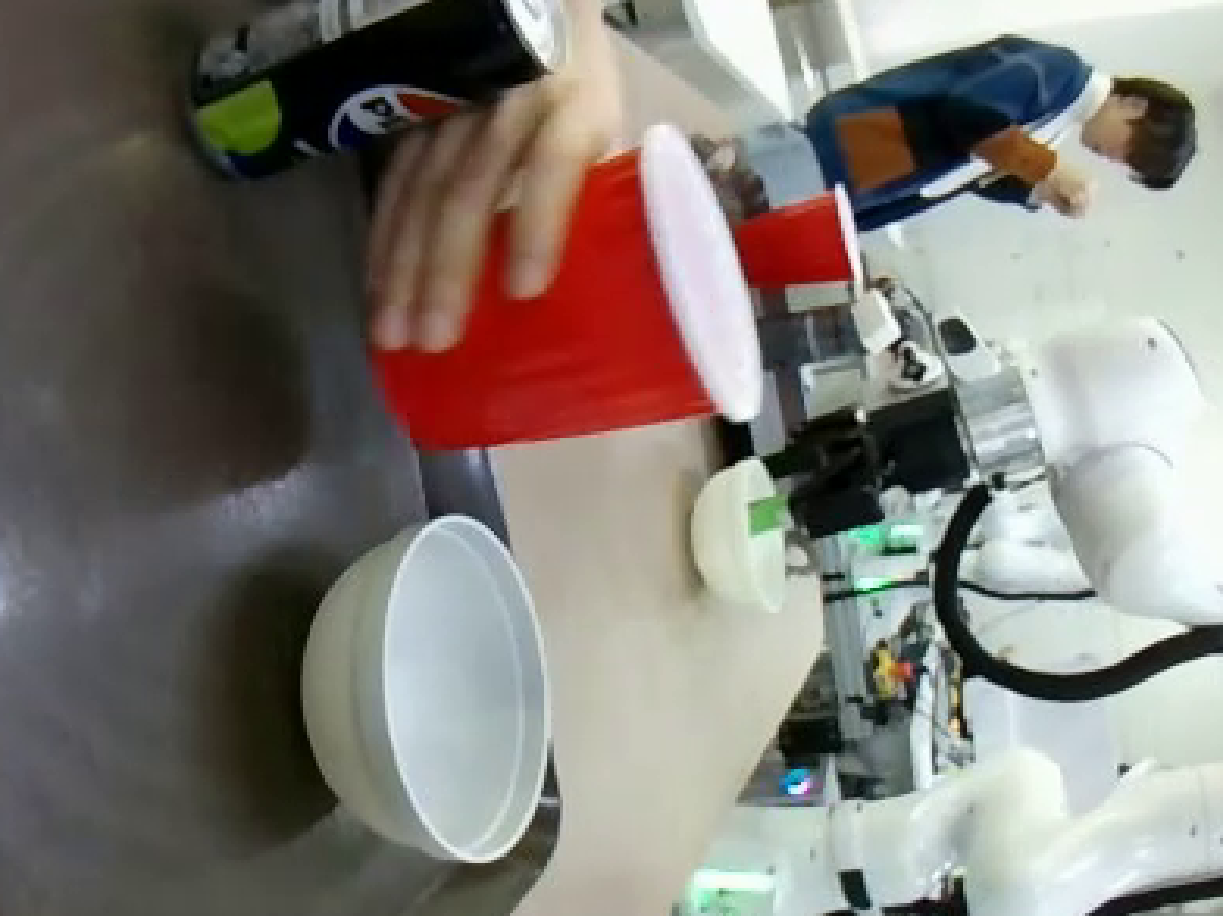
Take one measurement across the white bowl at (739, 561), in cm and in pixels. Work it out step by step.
Actual size: about 9.9 cm
Edges: (731, 468), (745, 608)
Apparent size = sqrt((745 - 731)^2 + (608 - 468)^2) = 141 px
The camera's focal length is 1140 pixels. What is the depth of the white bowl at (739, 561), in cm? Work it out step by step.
Distance from the camera = focal length * actual size / apparent size = 1140 * 9.9 / 141 = 80.0 cm
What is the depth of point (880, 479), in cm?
78.6
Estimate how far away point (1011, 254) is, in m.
4.896
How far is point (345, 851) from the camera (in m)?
0.371
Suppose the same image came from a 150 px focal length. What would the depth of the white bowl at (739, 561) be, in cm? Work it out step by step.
Distance from the camera = focal length * actual size / apparent size = 150 * 9.9 / 141 = 10.5 cm
